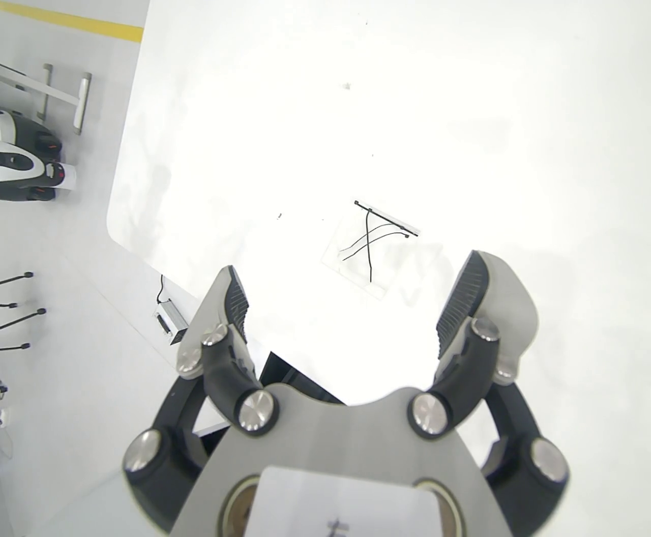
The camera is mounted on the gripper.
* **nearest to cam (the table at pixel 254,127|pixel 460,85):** Pixel 460,85
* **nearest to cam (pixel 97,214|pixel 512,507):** Pixel 512,507
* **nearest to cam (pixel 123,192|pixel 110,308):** Pixel 123,192
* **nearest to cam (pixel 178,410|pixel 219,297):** Pixel 178,410
